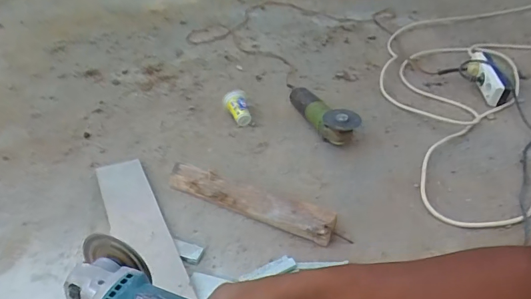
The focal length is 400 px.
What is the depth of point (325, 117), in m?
0.987
